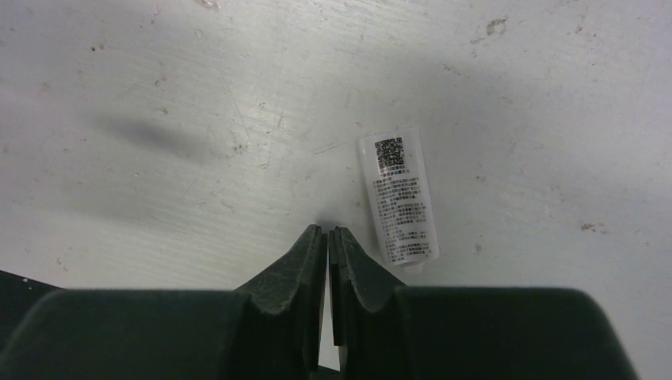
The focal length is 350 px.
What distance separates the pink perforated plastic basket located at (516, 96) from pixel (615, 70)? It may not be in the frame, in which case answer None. None
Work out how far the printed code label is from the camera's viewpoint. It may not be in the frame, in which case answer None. Roughly 0.144 metres.
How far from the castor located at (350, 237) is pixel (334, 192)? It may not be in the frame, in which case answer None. None
